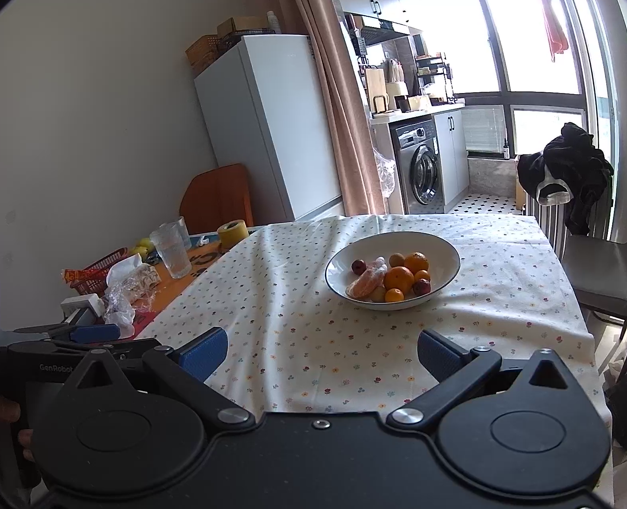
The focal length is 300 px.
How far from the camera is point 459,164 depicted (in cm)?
245.5

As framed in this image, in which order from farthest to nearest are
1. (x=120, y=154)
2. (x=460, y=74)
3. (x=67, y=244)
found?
(x=460, y=74) > (x=120, y=154) > (x=67, y=244)

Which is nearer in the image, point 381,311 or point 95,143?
point 381,311

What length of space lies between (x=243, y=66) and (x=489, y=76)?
93.32 inches

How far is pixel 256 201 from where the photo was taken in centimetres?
143.2

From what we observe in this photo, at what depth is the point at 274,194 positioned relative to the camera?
1319 mm

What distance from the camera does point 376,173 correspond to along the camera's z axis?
152.3 cm

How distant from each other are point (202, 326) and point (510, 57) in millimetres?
3013

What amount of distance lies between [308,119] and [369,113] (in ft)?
1.840

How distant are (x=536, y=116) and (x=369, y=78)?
1732mm

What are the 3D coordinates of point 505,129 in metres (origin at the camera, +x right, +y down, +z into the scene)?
(1.844, -1.228, 2.243)

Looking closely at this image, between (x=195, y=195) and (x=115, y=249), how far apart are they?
512 millimetres

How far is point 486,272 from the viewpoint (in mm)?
412

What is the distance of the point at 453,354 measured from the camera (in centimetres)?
9.4

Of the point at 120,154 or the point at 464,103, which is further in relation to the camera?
the point at 464,103

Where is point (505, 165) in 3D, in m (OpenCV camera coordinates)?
(1.861, -0.876, 2.354)

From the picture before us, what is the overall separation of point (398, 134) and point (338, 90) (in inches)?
23.69

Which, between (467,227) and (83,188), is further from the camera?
(83,188)

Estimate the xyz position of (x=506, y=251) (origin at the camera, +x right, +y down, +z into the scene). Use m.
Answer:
(0.335, -0.006, 0.439)

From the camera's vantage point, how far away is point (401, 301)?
1.166 feet

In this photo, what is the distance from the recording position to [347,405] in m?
0.284

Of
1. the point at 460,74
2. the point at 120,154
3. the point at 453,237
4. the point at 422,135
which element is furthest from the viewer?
the point at 460,74

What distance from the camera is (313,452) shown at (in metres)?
0.046
